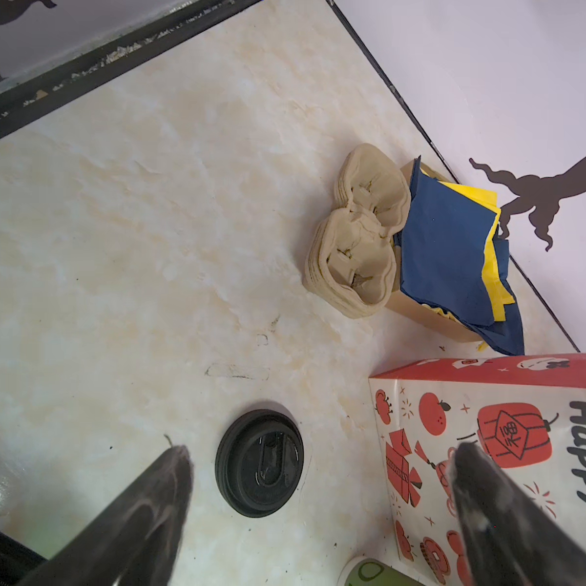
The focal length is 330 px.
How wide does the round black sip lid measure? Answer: That'd be about 8.6 centimeters.
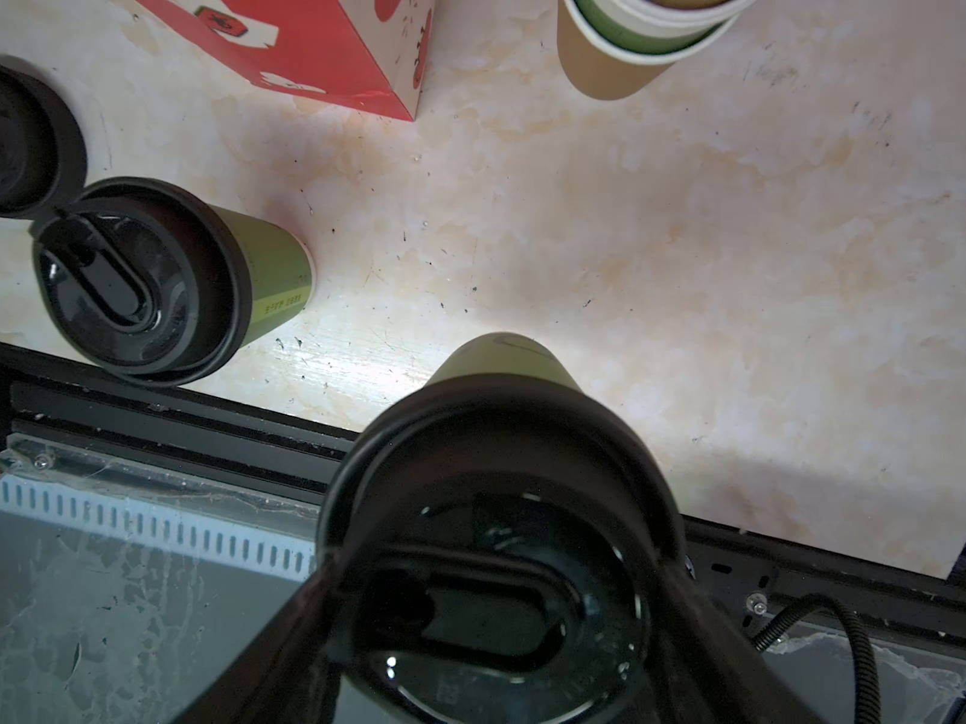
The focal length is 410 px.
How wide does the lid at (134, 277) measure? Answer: That'd be about 7.5 centimeters.
